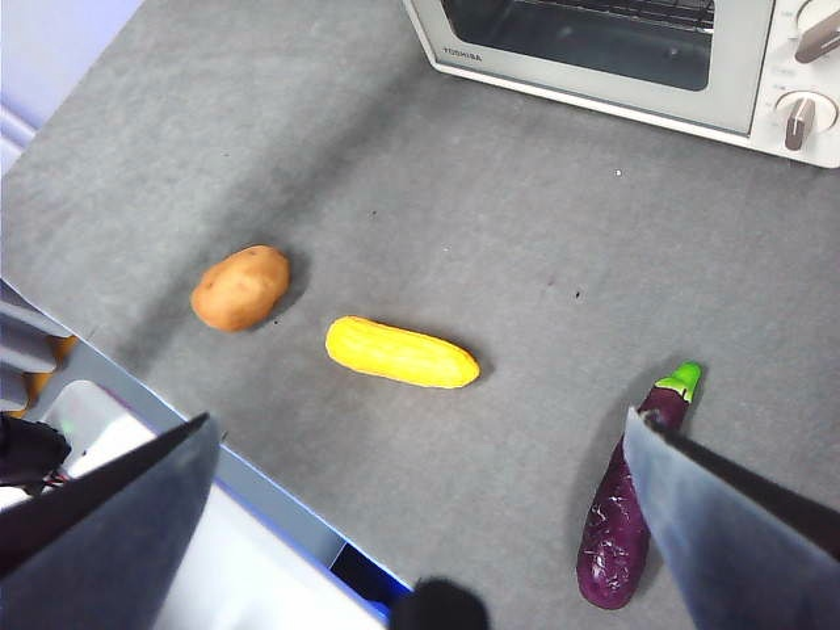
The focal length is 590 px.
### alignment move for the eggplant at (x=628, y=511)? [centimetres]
The move is 12.4 cm right and 18.0 cm down.

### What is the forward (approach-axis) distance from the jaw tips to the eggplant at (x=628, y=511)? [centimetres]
The eggplant at (x=628, y=511): 19.9 cm.

